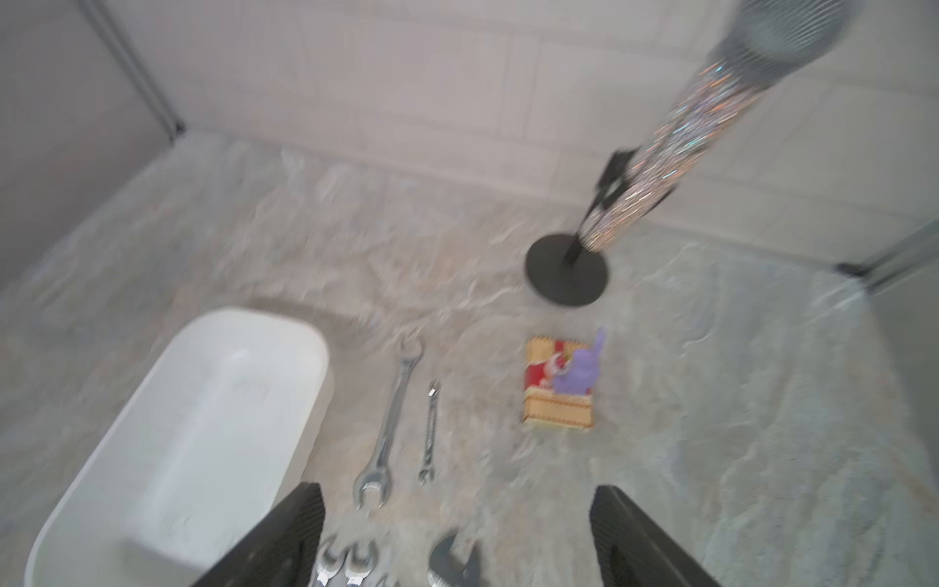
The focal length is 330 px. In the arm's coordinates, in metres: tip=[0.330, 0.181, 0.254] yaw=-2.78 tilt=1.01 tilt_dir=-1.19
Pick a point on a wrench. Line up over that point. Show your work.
Wrench: at (373, 478)
Going straight down, the gripper lands at: (465, 508)
Error right in the image ≈ -0.090 m
Error up in the image ≈ 0.023 m
Image right, in the arm's axes = (cos(yaw), sin(yaw)) = (cos(-2.78), sin(-2.78)) = (-0.935, -0.354)
Image up, in the arm's axes = (-sin(yaw), cos(yaw)) = (0.354, -0.935)
Move = error right × image right + error up × image up = -0.090 × (-0.935, -0.354) + 0.023 × (0.354, -0.935) = (0.092, 0.010) m
Target = tip + move = (0.330, 0.181) + (0.092, 0.010) = (0.422, 0.191) m
Distance to move = √(0.092² + 0.010²) = 0.093 m
Lined up to begin with (within 0.02 m)? 0.093 ≥ 0.02, so no
